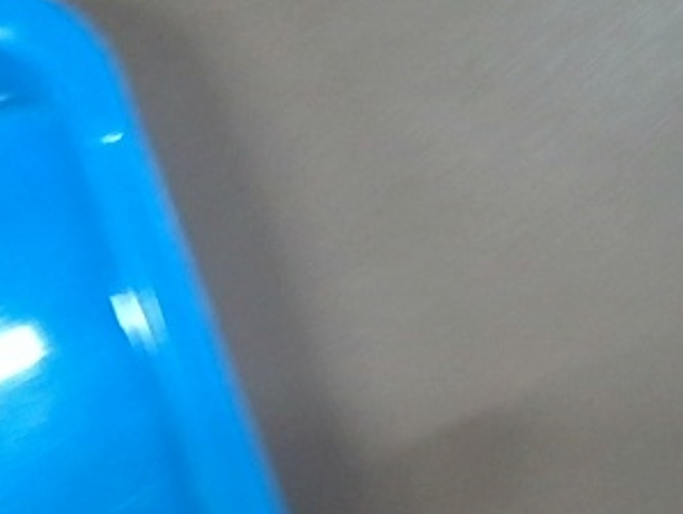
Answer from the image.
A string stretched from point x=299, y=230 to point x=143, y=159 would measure 4.7cm.
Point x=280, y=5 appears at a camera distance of 23.4cm.
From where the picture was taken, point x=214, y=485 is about 20.4cm away.
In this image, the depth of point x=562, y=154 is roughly 22.8cm.
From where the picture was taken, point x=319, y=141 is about 23.3cm away.
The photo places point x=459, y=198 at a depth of 23.0cm.
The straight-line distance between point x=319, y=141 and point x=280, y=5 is 3.6cm.
